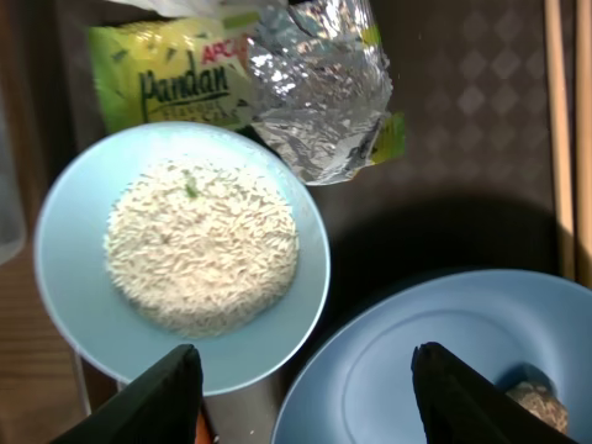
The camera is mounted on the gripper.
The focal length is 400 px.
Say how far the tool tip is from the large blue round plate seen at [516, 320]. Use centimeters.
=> 17.3
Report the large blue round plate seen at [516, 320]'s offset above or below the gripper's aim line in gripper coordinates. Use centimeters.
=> down 7.4
